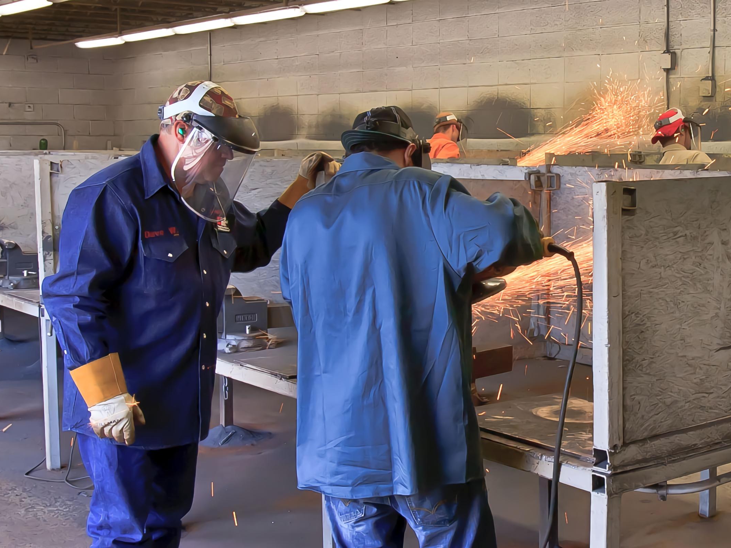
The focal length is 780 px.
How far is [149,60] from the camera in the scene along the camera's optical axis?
11.6m

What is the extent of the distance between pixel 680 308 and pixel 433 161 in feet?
6.70

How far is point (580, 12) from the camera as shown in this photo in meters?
6.84

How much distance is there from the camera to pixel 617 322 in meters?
1.48

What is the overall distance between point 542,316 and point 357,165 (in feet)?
7.37

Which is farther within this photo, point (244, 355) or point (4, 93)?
point (4, 93)

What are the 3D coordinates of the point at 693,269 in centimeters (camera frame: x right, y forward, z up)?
(67, 158, 1)

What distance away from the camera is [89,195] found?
184cm

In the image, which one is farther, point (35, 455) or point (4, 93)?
point (4, 93)

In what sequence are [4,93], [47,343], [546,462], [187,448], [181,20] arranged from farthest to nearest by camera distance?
1. [4,93]
2. [181,20]
3. [47,343]
4. [187,448]
5. [546,462]

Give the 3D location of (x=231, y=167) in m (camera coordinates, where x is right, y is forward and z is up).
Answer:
(-0.34, 1.98, 0.27)

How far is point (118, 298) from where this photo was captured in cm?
189

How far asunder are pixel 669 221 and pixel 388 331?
0.60 meters

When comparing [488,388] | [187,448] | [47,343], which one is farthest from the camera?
[47,343]

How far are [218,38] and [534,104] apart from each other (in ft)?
16.4

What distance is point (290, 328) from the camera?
3166mm

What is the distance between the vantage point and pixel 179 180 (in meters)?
1.90

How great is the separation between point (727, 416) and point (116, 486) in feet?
4.64

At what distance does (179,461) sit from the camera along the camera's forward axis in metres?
2.01

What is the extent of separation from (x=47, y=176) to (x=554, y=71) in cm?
510

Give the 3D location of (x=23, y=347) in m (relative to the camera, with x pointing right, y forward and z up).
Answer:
(-2.42, 5.51, -0.52)

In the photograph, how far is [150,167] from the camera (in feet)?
6.24

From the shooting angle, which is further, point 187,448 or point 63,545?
point 63,545
